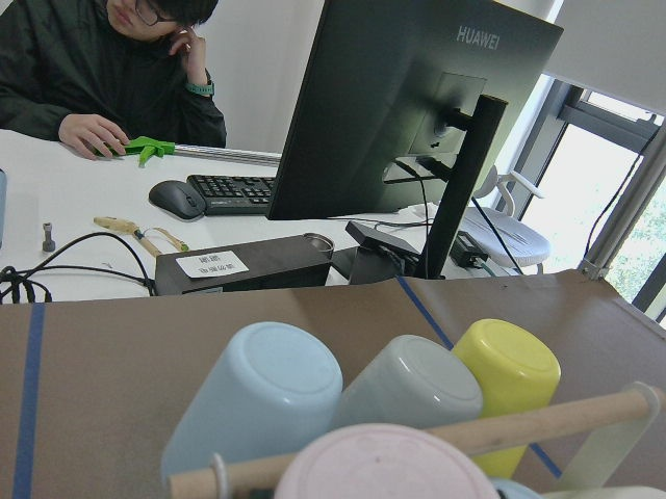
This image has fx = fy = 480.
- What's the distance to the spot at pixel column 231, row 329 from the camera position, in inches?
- That's 18.5 in.
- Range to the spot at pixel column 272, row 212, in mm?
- Its depth is about 612 mm.
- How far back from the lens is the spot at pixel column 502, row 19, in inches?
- Estimated at 26.1 in.
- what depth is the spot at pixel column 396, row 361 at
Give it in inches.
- It's about 9.6 in away.
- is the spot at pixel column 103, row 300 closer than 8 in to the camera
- No
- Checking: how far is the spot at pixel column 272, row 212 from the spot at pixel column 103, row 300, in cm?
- About 23.0 cm, straight-line.
